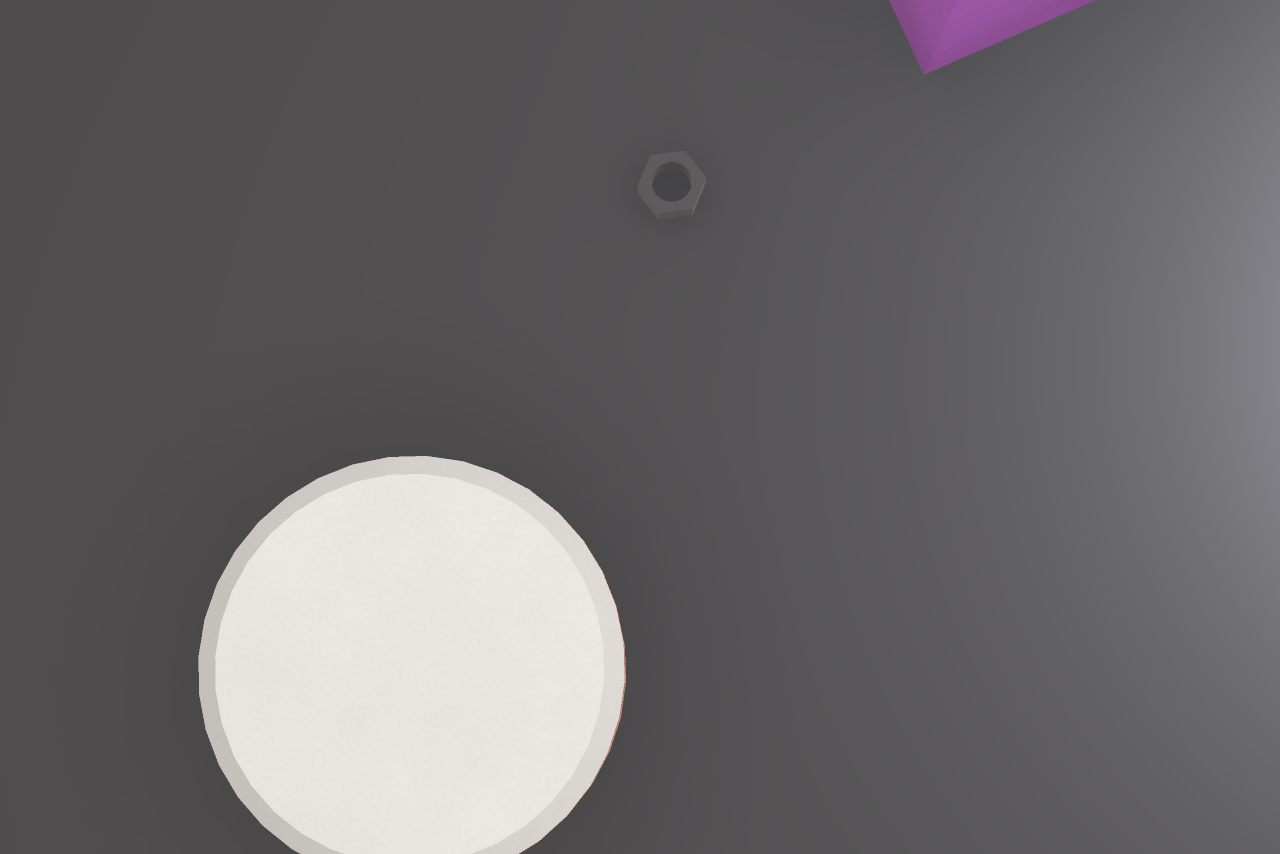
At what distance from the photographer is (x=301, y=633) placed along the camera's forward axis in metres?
0.484

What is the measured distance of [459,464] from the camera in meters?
0.491

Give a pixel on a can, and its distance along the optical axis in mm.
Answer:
(412, 663), 483 mm

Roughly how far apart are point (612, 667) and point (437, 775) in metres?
0.040

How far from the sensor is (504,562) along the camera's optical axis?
486mm

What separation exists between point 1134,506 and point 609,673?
0.122m

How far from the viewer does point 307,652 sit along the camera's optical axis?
48.4cm

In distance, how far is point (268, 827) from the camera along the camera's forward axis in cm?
48.3

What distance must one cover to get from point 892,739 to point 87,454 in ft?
0.596

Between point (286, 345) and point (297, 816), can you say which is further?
point (286, 345)

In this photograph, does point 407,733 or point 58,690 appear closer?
point 407,733

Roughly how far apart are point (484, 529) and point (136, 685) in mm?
89

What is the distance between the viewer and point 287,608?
0.485 meters

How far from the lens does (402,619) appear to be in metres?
0.485

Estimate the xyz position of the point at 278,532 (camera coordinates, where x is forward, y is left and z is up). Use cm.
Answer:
(48.7, 7.2, -2.1)

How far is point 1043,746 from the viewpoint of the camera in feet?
1.694

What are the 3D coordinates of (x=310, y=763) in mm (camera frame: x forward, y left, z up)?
(481, 65, -66)

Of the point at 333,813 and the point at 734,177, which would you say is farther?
the point at 734,177
